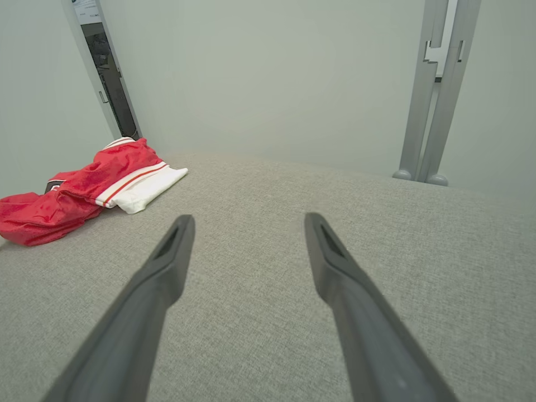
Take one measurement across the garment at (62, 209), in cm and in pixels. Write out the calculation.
True size ≈ 24.6 cm
Edges: (6, 238), (159, 159)
Size in the image = √((159 - 6)² + (238 - 159)²) = 172 px
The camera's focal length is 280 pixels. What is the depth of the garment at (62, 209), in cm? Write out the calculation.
Distance from the camera = focal length · true size / size in the image = 280 · 24.6 / 172 = 40.0 cm
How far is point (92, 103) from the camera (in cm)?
82.0
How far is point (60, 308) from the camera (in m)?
0.256
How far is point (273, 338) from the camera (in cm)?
19.4
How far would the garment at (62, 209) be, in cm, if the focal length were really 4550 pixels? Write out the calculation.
Distance from the camera = focal length · true size / size in the image = 4550 · 24.6 / 172 = 650.8 cm
